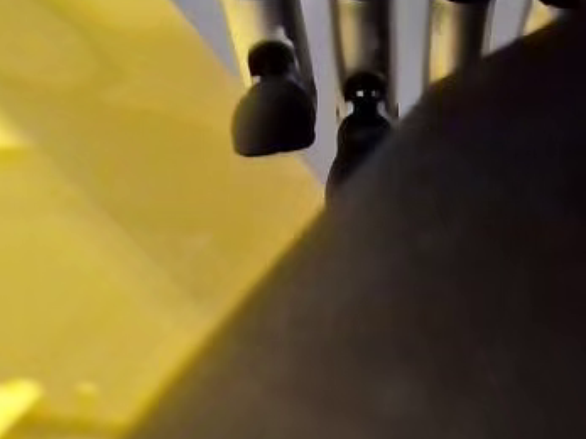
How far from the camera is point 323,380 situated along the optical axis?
0.235 feet

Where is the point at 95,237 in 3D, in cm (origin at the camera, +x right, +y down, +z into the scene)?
(-4.8, 0.5, 14.1)

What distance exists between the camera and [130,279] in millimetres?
140

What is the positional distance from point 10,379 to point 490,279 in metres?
0.090

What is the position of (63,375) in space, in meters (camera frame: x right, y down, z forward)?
(-0.045, 0.031, 0.113)

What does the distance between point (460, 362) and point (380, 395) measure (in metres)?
0.011

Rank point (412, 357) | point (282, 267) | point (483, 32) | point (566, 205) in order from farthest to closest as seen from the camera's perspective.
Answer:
1. point (483, 32)
2. point (282, 267)
3. point (412, 357)
4. point (566, 205)

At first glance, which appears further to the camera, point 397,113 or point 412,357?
point 397,113

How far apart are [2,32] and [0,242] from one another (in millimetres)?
70

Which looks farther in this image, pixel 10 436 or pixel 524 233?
pixel 10 436

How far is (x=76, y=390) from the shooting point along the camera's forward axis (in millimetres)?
113

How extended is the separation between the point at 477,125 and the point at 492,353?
0.087 feet

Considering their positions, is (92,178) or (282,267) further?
(92,178)

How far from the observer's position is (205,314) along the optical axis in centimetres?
15.2

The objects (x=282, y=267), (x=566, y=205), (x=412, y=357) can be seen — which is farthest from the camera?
(x=282, y=267)

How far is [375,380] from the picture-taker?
6.6cm

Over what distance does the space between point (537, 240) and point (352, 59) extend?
59 mm

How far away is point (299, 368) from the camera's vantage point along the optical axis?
76 mm

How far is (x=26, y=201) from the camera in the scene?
0.134 m

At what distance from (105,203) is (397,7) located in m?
0.093

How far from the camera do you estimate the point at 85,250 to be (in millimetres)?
137

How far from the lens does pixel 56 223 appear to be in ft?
0.445

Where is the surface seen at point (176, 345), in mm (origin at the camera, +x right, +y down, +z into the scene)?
(-28, 32, 137)
